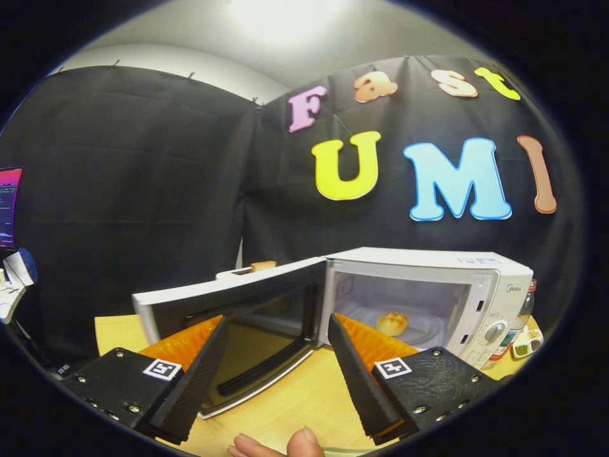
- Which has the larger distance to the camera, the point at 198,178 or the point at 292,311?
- The point at 198,178.
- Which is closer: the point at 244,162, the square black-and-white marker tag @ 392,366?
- The square black-and-white marker tag @ 392,366.
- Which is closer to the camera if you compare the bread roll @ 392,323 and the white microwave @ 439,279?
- The white microwave.
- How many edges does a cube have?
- A cube has twelve edges.
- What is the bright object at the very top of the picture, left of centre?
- It is a glowing ceiling light.
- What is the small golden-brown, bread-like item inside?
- The open microwave
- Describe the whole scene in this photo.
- A two-jawed gripper with black and orange fingers reaches toward an open white microwave on a light wooden table, with a round golden-brown item inside it. Black fabric hangs behind, decorated with large colourful letters, and a person's fingertips show at the bottom edge. A bright light shines from the ceiling, and part of a screen is visible at the far left.
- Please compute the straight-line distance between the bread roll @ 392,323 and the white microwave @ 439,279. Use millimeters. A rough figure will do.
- 168 mm.
